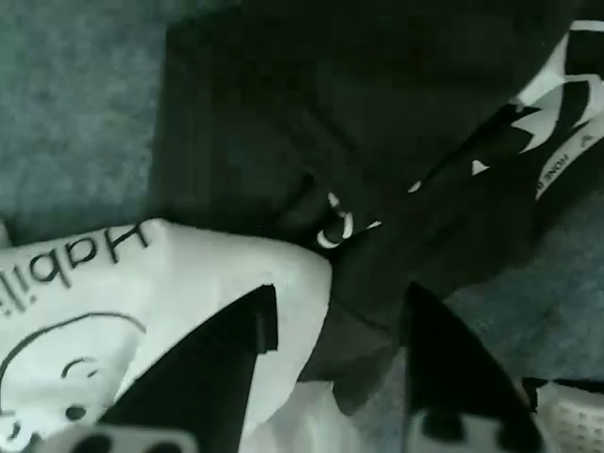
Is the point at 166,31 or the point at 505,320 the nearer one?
the point at 166,31

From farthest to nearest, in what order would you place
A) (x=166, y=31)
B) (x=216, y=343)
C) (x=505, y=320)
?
(x=505, y=320)
(x=166, y=31)
(x=216, y=343)

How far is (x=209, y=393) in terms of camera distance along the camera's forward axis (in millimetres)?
90

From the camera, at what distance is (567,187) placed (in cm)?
18.7

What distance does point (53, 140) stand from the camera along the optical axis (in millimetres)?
159

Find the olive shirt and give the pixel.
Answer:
[377,142]

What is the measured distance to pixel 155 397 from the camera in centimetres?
8.7

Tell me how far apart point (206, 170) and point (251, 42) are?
1.96 inches

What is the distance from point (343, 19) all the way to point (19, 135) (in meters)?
0.124

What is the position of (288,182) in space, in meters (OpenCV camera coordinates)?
(-0.002, -0.015, 0.162)

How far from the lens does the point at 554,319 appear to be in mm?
232

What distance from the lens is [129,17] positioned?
0.141 meters

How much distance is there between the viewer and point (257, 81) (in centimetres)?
15.5

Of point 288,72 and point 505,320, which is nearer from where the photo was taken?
point 288,72

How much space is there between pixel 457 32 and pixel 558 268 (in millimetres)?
131

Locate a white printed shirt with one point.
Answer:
[142,312]

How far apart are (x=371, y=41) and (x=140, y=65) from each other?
0.081m

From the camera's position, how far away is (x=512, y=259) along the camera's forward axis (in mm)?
205

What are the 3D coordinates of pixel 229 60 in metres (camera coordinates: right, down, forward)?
(-0.022, -0.057, 0.150)
